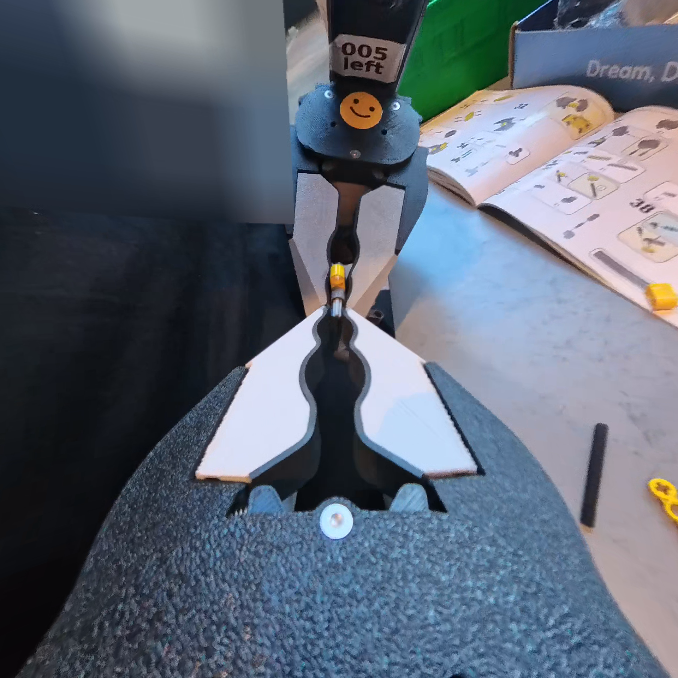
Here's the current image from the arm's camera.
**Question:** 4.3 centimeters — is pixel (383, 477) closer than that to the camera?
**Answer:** No.

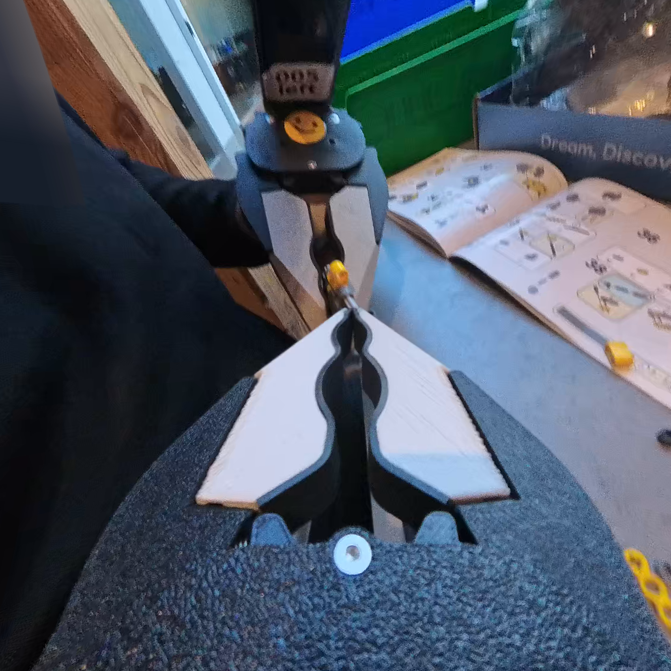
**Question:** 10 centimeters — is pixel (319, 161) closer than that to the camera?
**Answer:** No.

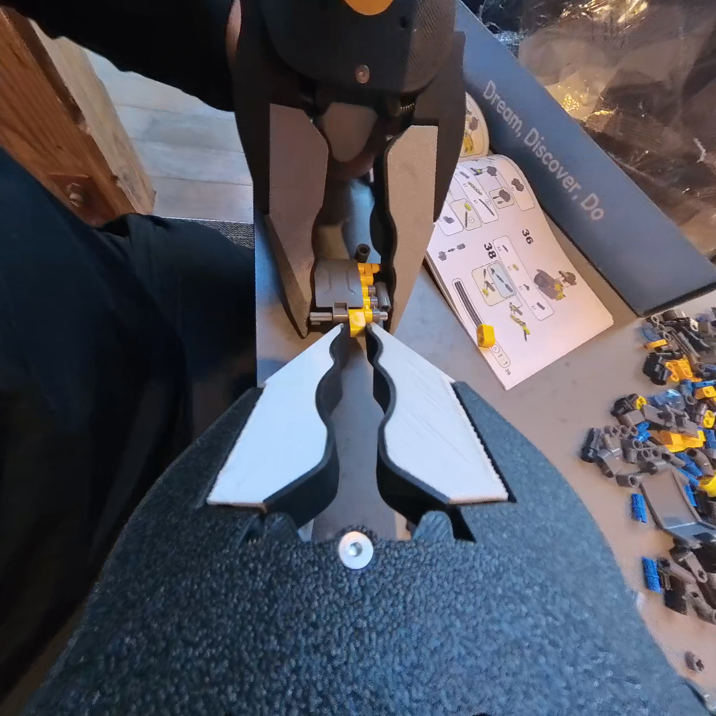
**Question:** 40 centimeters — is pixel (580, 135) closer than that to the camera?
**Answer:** Yes.

